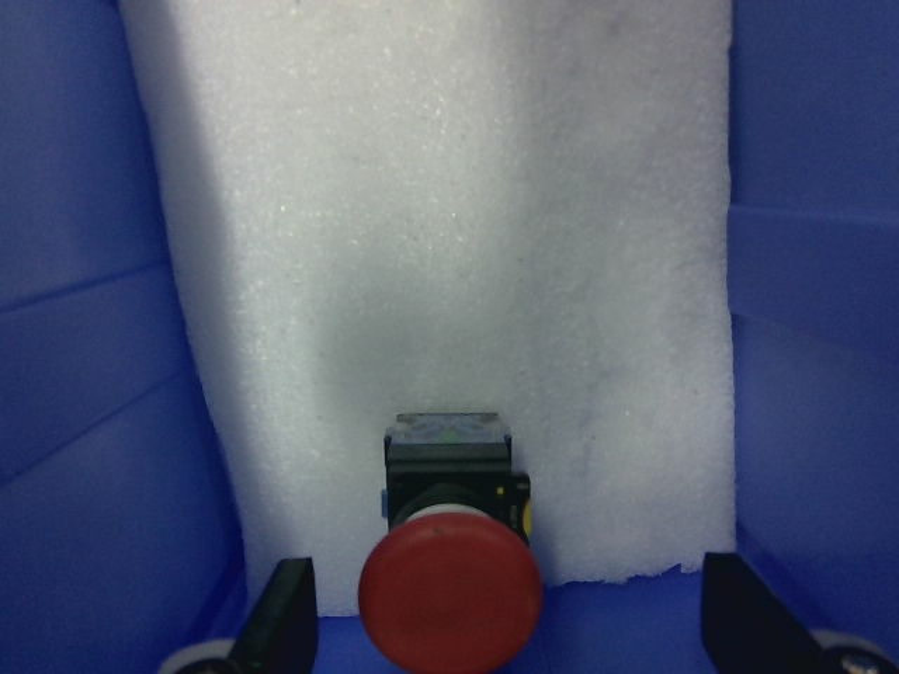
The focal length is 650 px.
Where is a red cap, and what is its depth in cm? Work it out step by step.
Location: (451, 590)
Endpoints: (358, 593), (541, 593)
Apparent span = 541 − 358 = 183 px
Physical span ≈ 3.8 cm
Depth = focal length × physical span ÷ apparent span = 650 × 3.8 ÷ 183 = 13.5 cm
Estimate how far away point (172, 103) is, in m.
0.185
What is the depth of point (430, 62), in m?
0.184
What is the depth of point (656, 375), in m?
0.205
